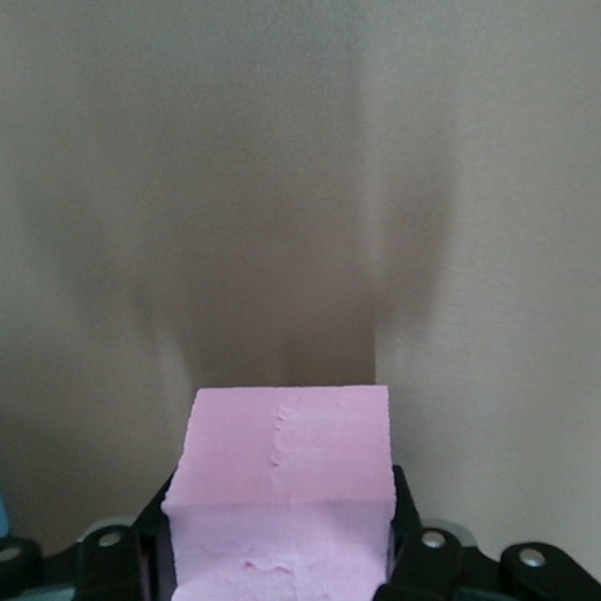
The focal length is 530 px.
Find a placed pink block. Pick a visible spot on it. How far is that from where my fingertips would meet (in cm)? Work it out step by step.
Where the fingertips would meet: pixel (288, 510), depth: about 16.4 cm
Placed pink block: pixel (279, 503), depth: about 12.8 cm
Forward = object depth - fingertip depth = 12.8 - 16.4 = -3.6 cm
Right of the fingertips: about 0.0 cm
Down from the fingertips: about -1.5 cm
Total distance = sqrt(forward^2 + right^2 + down^2) = sqrt((-3.6)^2 + 0.0^2 + (-1.5)^2) = 3.9 cm
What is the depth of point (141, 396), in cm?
20.3
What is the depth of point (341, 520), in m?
0.130
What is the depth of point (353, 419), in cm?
15.5
